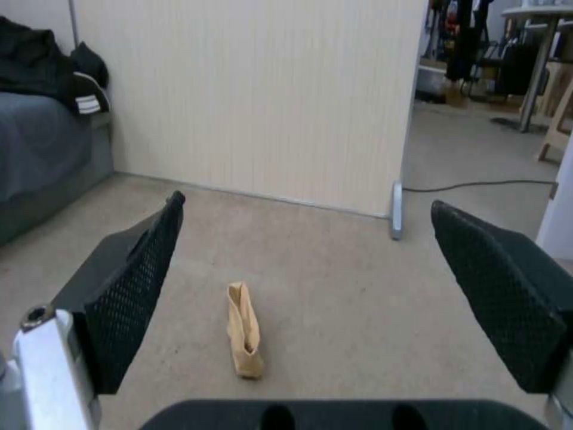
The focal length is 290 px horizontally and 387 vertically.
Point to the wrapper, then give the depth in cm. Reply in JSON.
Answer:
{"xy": [243, 331], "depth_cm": 58.2}

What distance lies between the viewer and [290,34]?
1019mm

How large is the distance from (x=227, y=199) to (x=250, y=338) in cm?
66.2

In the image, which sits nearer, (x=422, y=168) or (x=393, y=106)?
(x=393, y=106)

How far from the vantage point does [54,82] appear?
100.1cm

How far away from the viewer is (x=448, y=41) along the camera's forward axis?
464.7 centimetres

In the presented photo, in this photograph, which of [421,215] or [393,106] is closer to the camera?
[393,106]

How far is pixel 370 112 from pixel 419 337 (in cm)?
60.9

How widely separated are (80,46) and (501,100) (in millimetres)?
5074

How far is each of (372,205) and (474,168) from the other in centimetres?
94.0

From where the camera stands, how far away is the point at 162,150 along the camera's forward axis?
4.059 ft

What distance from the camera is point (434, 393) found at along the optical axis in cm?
57.0

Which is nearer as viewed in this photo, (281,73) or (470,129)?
(281,73)

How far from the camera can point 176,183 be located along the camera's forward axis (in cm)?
125.6

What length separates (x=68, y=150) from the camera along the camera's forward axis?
100.0 centimetres

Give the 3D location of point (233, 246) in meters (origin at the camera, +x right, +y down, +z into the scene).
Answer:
(-0.171, 0.072, 0.919)

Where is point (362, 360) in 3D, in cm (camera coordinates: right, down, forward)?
(15.6, 22.7, 61.4)

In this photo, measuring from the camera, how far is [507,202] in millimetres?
1309
